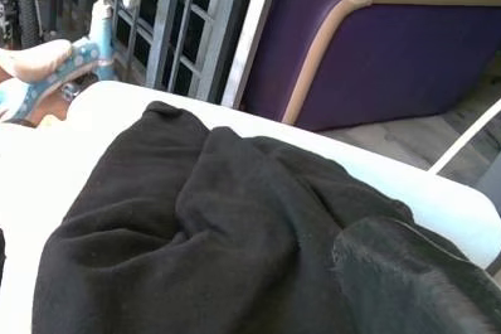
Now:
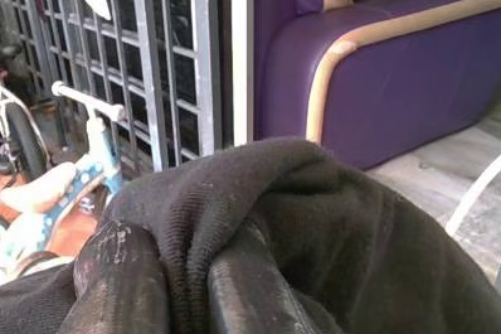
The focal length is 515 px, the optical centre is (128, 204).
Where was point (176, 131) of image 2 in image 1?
[182, 36]
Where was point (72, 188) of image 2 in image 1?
[63, 67]
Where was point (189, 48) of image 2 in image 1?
out of view
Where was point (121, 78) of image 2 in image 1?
out of view
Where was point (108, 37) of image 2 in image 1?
out of view
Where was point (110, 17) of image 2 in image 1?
out of view
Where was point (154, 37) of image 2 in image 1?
out of view
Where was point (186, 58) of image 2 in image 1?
out of view
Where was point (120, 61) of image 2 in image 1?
out of view
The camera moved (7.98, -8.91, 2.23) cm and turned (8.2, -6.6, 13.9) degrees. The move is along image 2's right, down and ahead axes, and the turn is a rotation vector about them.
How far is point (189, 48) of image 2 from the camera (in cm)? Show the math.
In image 1: out of view, so can't triangulate
Depth by eye ~ 116.8 cm
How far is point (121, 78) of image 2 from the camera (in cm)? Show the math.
In image 1: out of view, so can't triangulate
Depth by eye ~ 141.7 cm
